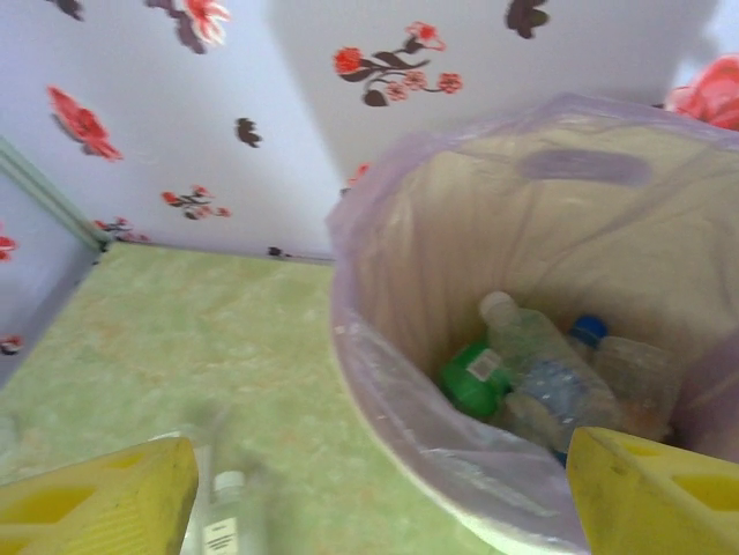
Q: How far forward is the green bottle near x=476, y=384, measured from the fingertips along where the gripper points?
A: About 10.0 in
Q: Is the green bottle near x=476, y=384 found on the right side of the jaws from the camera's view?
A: Yes
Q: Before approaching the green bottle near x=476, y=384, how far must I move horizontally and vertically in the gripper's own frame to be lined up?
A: 3.5 in right, 7.1 in down
